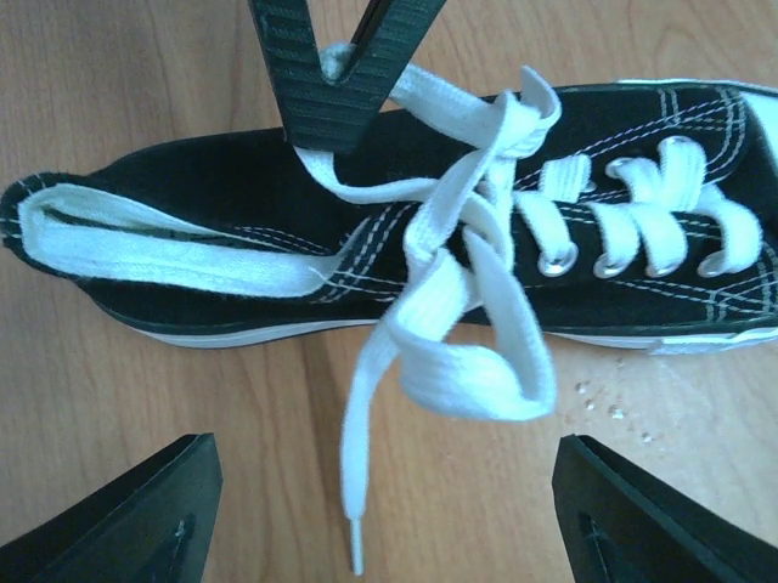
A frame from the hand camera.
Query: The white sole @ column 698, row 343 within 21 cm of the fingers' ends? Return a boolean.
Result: true
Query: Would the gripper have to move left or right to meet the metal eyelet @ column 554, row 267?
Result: right
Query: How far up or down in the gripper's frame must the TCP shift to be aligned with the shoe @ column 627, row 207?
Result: up: 1.6 in
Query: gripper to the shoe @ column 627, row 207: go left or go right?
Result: right
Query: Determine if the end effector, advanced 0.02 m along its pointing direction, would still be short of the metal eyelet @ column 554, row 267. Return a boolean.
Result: true
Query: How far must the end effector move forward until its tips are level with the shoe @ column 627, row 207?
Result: approx. 1.8 in
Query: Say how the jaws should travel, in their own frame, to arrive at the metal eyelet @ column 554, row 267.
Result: right: 1.6 in, up: 1.1 in, forward: 1.5 in
